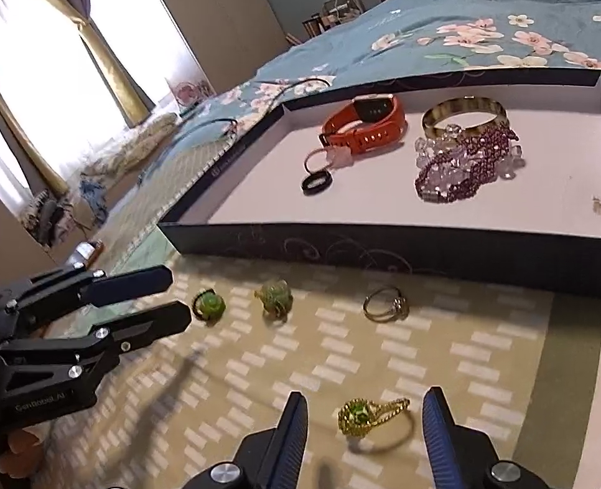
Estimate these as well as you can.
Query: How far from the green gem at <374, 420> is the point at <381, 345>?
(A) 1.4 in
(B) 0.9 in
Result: A
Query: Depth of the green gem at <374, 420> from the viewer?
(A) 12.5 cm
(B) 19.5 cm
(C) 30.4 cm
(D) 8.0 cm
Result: A
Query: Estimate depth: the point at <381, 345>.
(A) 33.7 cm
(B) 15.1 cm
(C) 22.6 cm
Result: B
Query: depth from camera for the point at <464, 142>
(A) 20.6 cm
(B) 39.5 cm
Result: A
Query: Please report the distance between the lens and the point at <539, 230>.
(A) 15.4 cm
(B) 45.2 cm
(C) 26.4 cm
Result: A
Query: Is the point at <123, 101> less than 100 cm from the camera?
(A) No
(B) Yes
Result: A
